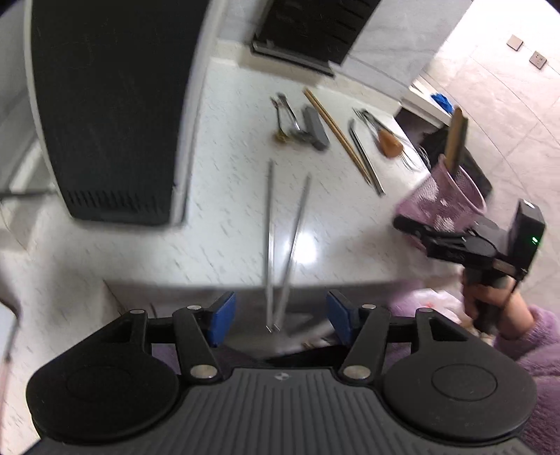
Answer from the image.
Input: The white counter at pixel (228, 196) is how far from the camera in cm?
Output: around 22.8 cm
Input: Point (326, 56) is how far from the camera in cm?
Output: around 36.8 cm
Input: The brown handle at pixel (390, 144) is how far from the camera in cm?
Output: around 38.0 cm
